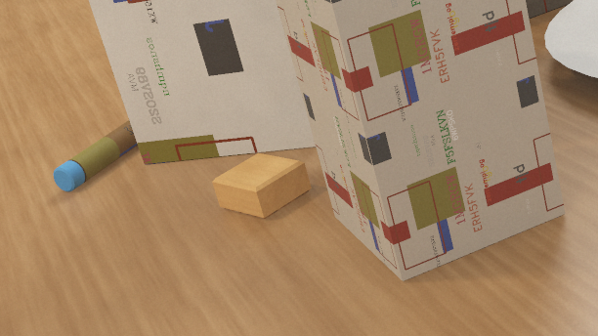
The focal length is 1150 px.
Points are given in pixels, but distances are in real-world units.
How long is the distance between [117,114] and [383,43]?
329mm

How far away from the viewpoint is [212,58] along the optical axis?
0.552 metres

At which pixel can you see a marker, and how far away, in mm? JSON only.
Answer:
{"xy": [95, 157], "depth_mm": 594}

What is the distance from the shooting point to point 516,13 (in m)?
0.398

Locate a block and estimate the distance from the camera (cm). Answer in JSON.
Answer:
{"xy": [262, 185], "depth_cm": 49.2}

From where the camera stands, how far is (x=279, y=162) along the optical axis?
50.9 centimetres

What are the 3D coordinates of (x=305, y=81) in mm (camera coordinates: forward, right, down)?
(444, 2, -33)

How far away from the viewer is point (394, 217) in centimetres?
40.6

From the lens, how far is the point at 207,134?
0.573 m

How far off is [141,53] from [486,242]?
0.221 metres

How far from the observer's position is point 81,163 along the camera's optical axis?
0.588m

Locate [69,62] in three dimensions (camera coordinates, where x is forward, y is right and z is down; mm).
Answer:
(826, -164, -76)

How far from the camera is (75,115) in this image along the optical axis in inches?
27.73

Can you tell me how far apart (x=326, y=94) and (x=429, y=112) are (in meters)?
0.043

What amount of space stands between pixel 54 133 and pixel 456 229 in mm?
338

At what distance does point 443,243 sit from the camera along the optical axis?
416mm
